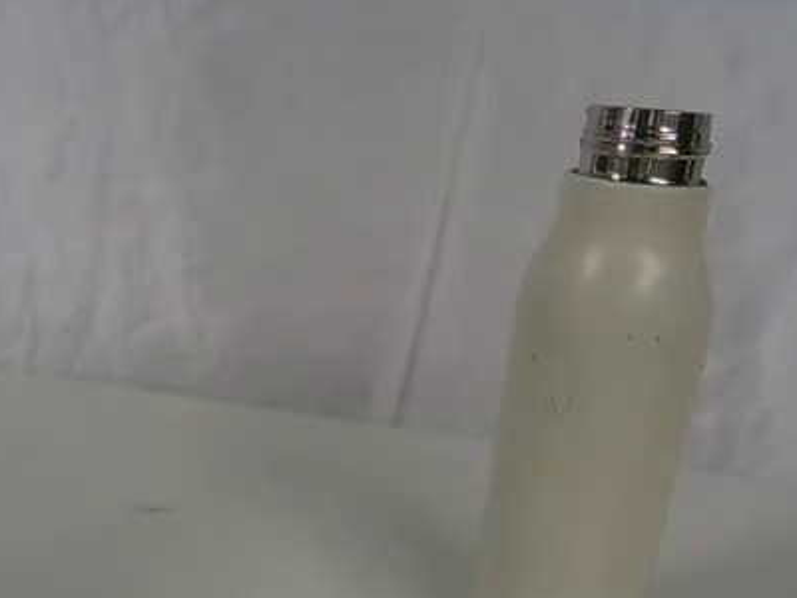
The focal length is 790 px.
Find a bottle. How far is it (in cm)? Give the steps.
Pixel: (608, 345)
Edge pixels: (504, 393), (686, 424)
Size in pixels = sqrt((686 - 504)^2 + (424 - 393)^2) = 185 px
Real size: about 6.2 cm
Distance = focal length * real size / size in pixels = 790 * 6.2 / 185 = 26.5 cm
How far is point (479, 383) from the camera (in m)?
0.601
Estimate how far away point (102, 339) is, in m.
0.669
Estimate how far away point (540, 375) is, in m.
0.265
